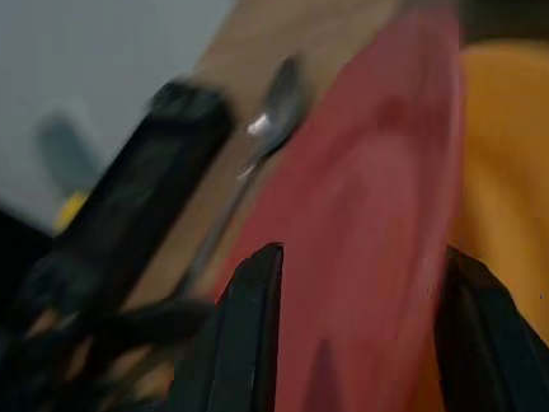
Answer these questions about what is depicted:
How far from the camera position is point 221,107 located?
0.386 m

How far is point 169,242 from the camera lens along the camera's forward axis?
364 millimetres

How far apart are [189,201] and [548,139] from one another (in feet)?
0.864

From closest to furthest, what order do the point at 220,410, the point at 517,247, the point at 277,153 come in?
the point at 220,410, the point at 517,247, the point at 277,153

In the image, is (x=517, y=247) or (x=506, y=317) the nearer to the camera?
(x=506, y=317)

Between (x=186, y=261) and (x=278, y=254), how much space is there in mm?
238

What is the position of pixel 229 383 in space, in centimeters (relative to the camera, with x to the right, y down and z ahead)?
(-0.6, 2.4, 7.2)

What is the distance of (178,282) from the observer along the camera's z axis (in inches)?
12.76

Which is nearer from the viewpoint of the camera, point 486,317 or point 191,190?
point 486,317

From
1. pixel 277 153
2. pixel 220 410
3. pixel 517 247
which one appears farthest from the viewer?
pixel 277 153

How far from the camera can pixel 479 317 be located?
0.079m

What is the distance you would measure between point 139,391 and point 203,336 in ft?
0.644

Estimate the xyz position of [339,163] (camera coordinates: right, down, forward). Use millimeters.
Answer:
(27, -18, 212)

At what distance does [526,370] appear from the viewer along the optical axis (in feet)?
0.232

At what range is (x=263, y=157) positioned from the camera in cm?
33.8

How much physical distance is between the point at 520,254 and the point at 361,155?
6.7cm

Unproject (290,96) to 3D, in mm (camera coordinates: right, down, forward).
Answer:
(11, -74, 344)

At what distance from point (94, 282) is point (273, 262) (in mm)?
271

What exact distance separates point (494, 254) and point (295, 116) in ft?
0.620

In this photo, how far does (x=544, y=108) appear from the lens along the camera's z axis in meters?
0.162

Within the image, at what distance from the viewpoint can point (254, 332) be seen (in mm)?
79

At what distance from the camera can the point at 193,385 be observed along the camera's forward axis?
7.3 cm

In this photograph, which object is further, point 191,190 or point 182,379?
point 191,190
